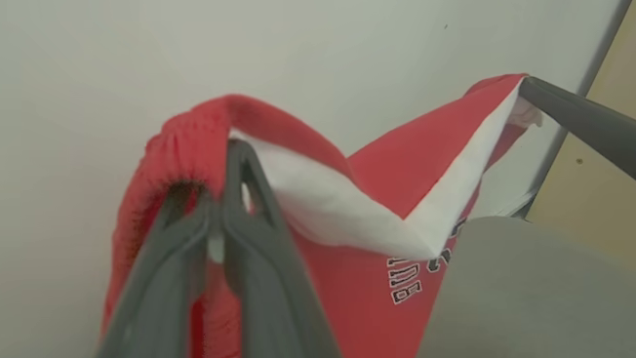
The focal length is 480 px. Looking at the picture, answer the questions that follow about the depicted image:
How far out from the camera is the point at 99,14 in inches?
8.60

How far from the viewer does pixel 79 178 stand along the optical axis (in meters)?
0.25

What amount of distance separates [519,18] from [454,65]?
157 millimetres

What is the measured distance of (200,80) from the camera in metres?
0.29

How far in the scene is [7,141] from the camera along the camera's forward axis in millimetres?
210

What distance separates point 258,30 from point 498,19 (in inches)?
15.39

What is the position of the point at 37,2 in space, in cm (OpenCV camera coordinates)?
(-12.8, -8.1, 19.2)

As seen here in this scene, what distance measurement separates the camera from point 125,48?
9.36 inches

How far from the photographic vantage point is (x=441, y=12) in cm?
48.6

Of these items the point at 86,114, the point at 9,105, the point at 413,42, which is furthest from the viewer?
the point at 413,42

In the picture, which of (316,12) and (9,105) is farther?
(316,12)

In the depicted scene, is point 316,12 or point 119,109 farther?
point 316,12

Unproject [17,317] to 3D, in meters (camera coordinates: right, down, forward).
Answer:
(-0.172, 0.083, 0.260)

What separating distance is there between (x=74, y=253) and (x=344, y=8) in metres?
0.26

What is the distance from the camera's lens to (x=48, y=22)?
0.20m

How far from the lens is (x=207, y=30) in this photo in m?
0.28

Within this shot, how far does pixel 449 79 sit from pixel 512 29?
0.15 m

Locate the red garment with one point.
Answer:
(365, 258)
